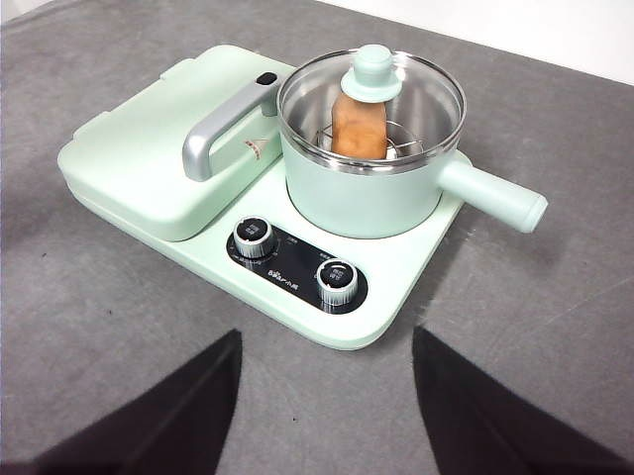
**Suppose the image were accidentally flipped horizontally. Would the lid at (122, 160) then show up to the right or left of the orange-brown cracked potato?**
right

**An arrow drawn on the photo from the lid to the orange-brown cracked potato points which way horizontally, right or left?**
right

